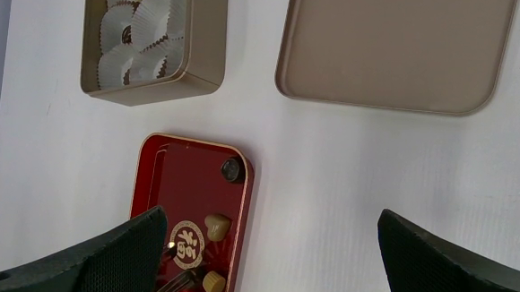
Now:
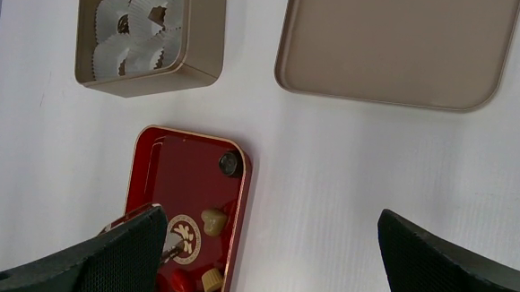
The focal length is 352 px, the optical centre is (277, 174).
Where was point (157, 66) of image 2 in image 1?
[160, 75]
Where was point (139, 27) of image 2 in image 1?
[143, 37]
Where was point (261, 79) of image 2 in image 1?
[262, 86]
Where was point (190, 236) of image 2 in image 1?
[194, 242]
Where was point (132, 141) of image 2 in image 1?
[136, 149]
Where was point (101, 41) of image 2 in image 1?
[106, 52]
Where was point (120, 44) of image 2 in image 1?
[124, 54]
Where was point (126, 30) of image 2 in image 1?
[130, 41]
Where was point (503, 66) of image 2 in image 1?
[499, 70]
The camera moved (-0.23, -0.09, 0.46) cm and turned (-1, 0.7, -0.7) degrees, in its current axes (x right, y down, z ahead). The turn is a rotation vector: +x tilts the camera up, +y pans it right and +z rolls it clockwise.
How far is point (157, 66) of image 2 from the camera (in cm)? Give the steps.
Match in image 1: (160, 75)
Lens distortion: small
Corrected for the turn = (160, 75) rotated by (1, -0.7, 0.7) degrees = (156, 66)
Parallax in x = 156 - 157 = -1 px, too small to triangulate
Depth by eye ~ 38.5 cm
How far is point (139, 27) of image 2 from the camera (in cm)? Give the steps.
Match in image 1: (143, 37)
Lens distortion: small
Corrected for the turn = (143, 37) rotated by (1, -0.7, 0.7) degrees = (139, 28)
Parallax in y = 28 - 27 = 1 px, too small to triangulate
Depth by eye ~ 40.9 cm
